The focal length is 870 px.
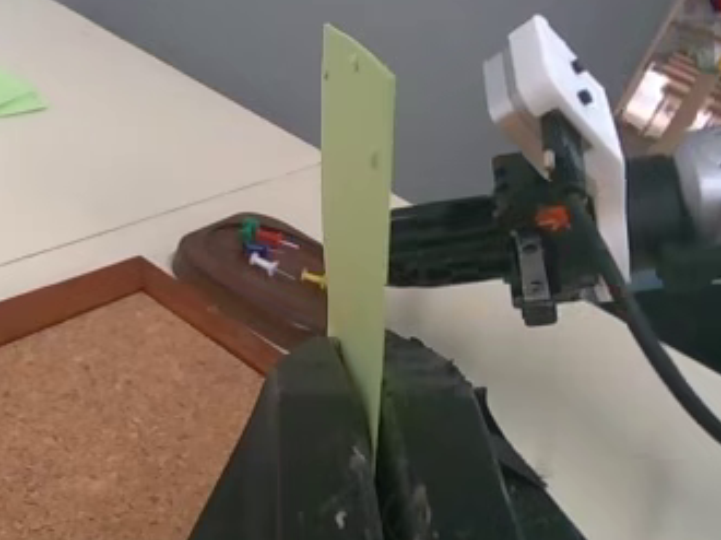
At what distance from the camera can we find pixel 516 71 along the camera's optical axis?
29.2 cm

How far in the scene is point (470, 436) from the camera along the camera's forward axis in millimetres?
72

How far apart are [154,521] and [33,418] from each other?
50 millimetres

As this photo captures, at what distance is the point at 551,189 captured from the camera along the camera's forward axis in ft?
1.020

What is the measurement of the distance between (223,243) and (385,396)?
1.083 ft

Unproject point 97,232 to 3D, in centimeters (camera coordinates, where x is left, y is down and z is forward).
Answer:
(12.3, -1.7, 39.5)

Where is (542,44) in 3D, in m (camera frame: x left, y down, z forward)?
(-0.060, -0.074, 0.291)

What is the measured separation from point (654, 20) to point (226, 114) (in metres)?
0.411

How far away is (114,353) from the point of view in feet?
0.971

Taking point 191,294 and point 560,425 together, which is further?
point 560,425

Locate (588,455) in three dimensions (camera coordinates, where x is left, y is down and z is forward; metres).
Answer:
(-0.099, 0.082, 0.384)

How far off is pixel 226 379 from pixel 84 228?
0.427 feet

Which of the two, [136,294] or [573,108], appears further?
[136,294]

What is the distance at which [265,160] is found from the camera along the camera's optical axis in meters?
0.574

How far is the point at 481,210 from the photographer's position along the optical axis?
0.353 meters

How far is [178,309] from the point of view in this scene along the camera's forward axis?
1.105 ft

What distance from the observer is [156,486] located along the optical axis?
0.811ft

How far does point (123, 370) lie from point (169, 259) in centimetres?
11.8

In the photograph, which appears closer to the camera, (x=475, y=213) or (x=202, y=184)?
(x=475, y=213)

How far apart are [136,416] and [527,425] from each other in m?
0.186

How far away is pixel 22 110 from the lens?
484mm

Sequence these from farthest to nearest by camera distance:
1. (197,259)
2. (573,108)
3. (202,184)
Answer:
1. (202,184)
2. (197,259)
3. (573,108)

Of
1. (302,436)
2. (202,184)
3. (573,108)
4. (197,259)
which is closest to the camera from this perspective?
(302,436)
